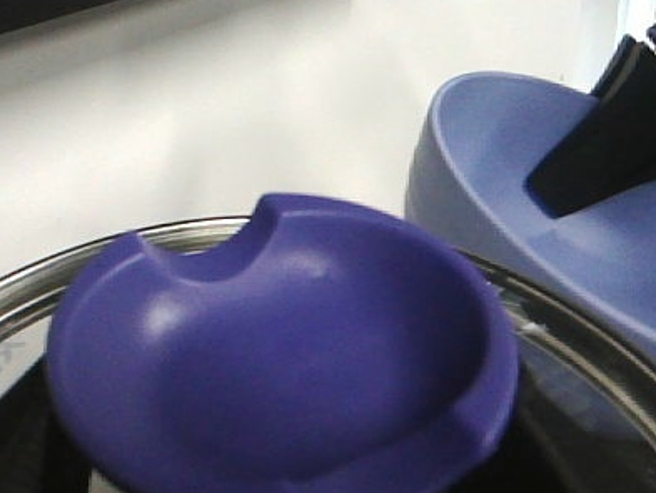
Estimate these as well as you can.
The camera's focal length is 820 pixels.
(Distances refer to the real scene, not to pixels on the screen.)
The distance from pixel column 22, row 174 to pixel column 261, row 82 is 16.7 cm.
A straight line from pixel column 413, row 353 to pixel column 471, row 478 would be 2.1 cm long.
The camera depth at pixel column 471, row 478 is 12.2 cm.
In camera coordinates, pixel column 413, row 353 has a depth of 11.7 cm.
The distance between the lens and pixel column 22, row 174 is 36.2 cm.
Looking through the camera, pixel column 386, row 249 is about 12.7 cm away.
